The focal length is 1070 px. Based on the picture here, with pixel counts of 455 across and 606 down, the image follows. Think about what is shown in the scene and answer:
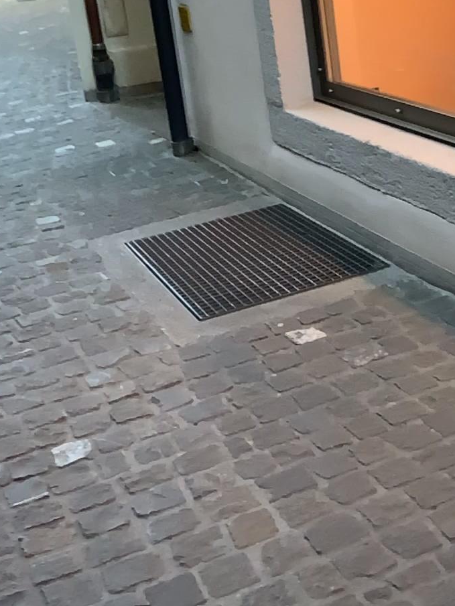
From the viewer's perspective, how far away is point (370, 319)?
3028 mm

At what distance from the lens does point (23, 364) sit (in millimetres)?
3093

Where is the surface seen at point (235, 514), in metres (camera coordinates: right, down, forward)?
(0.02, 0.42, 2.22)

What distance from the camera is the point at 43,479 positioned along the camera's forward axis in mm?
2467

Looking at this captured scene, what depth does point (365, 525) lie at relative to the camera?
2.10m

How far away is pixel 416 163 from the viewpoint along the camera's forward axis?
3.07 m

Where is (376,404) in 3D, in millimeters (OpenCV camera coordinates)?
(349, 236, 2548)

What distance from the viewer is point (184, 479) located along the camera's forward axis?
2.38 m

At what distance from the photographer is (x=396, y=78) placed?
157 inches

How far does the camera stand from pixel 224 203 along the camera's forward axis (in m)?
4.30

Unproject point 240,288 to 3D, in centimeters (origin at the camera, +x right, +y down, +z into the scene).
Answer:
(4, -5, 340)

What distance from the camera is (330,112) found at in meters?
3.58
